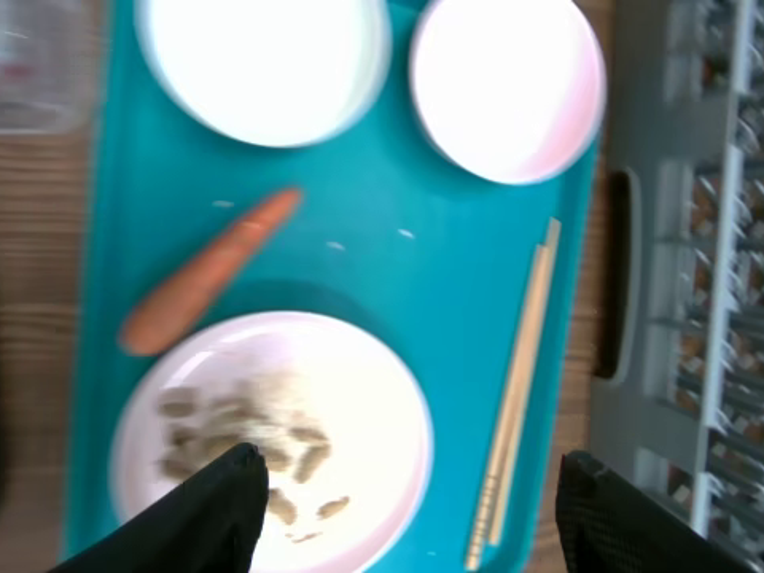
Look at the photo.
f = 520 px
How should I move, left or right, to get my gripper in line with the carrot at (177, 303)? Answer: left
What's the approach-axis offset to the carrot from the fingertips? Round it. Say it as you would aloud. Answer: eighteen centimetres
